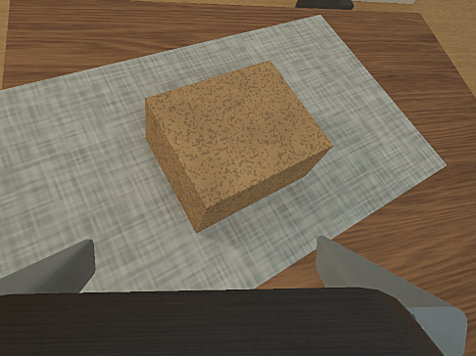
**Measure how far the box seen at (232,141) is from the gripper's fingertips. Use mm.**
255 millimeters

